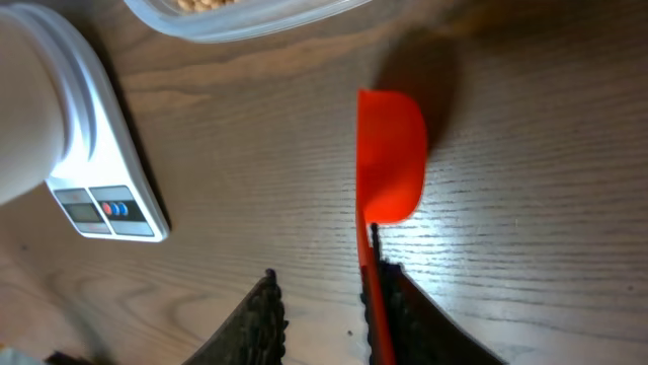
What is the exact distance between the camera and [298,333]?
0.926ft

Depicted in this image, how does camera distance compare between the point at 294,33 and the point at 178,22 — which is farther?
the point at 294,33

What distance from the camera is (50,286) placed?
1.692 ft

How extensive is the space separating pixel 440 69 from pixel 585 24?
5.8 centimetres

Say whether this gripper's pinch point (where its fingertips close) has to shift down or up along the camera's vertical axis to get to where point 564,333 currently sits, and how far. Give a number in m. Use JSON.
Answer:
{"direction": "down", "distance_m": 0.050}

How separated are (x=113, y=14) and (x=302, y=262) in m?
0.237

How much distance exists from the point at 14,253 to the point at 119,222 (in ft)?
1.255

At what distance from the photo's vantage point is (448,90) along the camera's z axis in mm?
165

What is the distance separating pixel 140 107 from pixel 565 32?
0.943 feet

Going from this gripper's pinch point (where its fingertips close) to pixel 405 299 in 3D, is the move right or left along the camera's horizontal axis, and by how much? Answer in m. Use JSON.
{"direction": "right", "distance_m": 0.018}

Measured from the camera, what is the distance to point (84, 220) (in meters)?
0.351

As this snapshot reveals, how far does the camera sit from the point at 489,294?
19.2 centimetres

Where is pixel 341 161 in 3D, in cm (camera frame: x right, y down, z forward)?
(1.3, -1.2, 20.6)

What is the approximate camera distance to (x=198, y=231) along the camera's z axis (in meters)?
0.295

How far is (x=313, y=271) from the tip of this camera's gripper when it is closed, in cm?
15.8

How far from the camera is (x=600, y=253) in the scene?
15.9 cm

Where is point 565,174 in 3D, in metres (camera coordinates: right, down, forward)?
(0.116, -0.003, 0.154)

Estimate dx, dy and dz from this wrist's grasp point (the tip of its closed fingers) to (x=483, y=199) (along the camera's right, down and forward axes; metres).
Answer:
(0.087, -0.025, 0.080)

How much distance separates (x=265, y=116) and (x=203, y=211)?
11.4cm

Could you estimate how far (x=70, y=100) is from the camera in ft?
0.822

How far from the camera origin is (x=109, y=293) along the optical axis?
1.399ft

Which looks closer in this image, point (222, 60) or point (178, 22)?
point (178, 22)

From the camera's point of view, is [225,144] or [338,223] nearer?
[338,223]

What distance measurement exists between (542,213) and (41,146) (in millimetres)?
333

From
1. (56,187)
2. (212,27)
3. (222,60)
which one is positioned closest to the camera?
(212,27)

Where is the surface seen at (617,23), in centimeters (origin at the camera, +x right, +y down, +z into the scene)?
(11.7, -6.2, 12.9)

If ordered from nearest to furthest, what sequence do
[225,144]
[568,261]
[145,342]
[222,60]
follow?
[568,261], [222,60], [225,144], [145,342]
